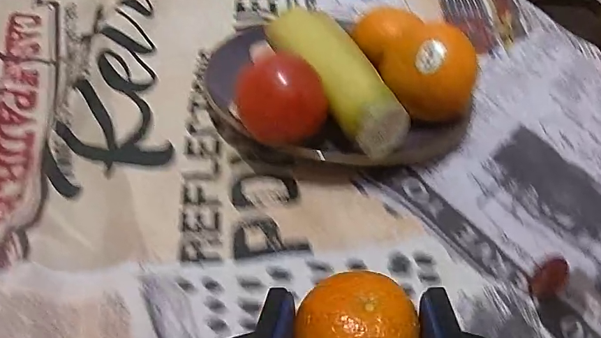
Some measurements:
Measuring sideways from the dark round plate at 426,142, which edge of the frame, left or right, could a ruler reach only in the longest distance?
a) right
b) left

b)

If the camera rolled a half turn around its lens axis, which side of the image would the dark round plate at 426,142 be on, right or left?
a) right
b) left

b)

